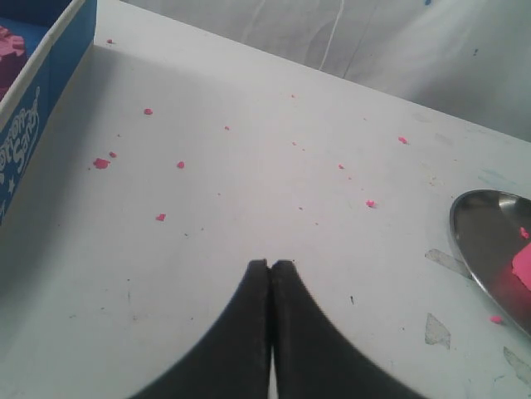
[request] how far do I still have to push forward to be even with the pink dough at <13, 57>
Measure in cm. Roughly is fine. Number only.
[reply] 31
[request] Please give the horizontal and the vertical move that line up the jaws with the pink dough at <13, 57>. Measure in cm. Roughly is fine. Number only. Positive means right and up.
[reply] (-24, 4)
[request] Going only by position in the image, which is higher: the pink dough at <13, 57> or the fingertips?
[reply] the pink dough at <13, 57>
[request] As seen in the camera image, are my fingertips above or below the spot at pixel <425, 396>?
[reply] above
